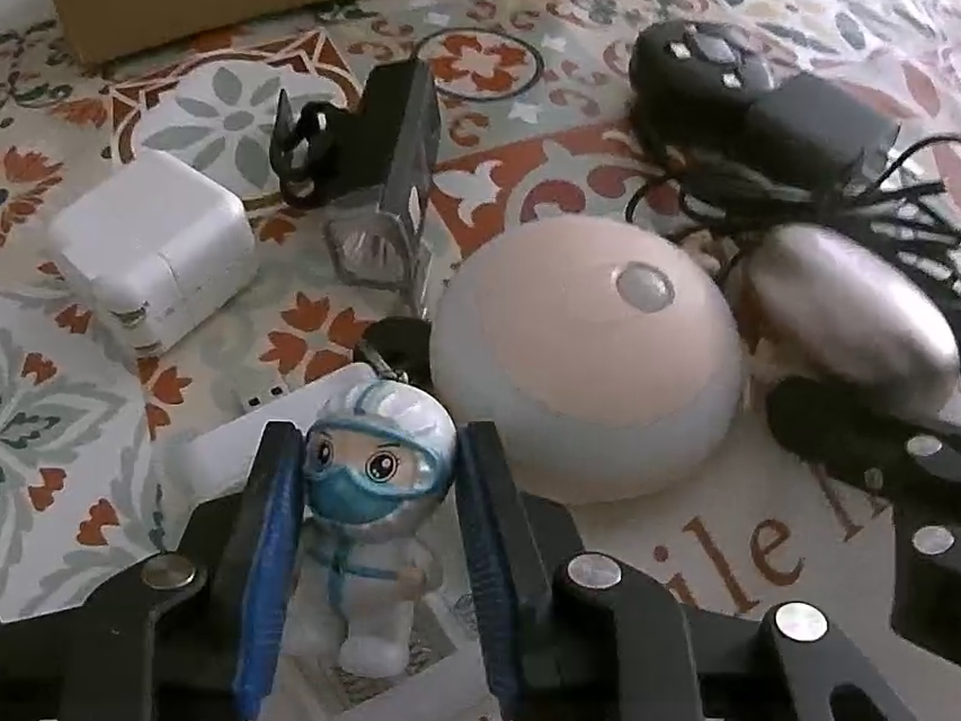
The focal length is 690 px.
If someone named the wrong side of the white charger cube at (158,242) for the masked figurine from the camera's view, which side would a correction say: right or left?

Right.

If I poke the right side of the white charger cube at (158,242), as seen in the image, does it move closer to the masked figurine?

No.

Would the masked figurine lead if the white charger cube at (158,242) and the masked figurine got reeled in toward the camera together?

Yes.

Would the white charger cube at (158,242) need a longer hook than the masked figurine to pull it in to the camera?

Yes.

